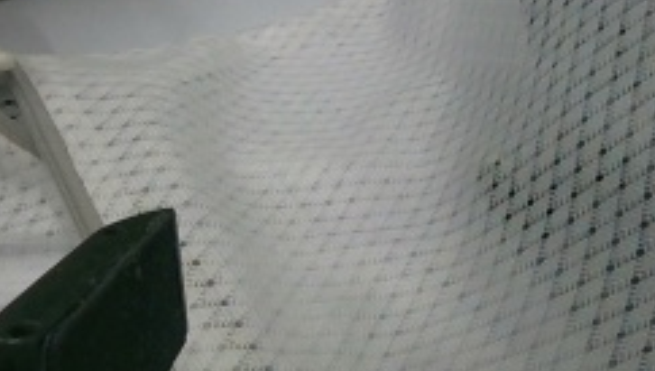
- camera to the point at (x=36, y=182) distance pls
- 0.188 m
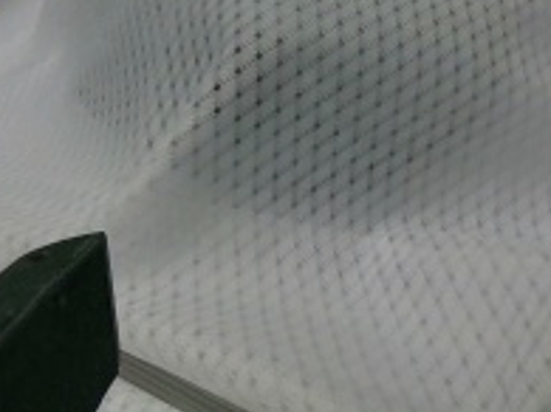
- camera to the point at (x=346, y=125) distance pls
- 0.192 m
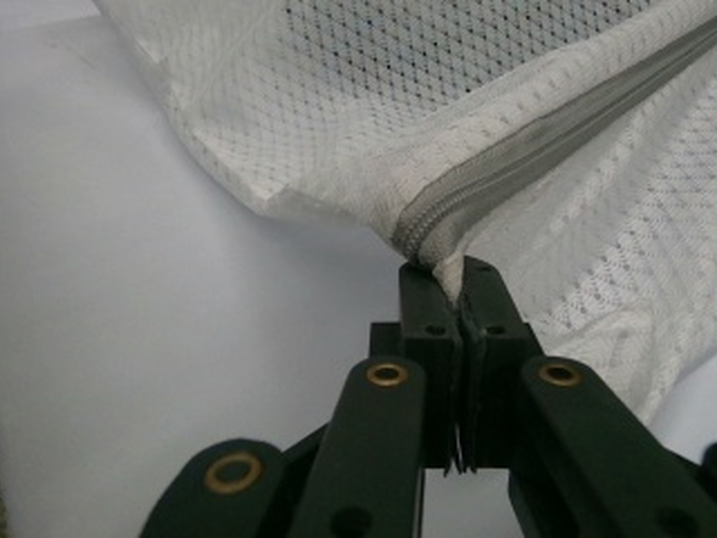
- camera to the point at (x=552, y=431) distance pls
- 0.059 m
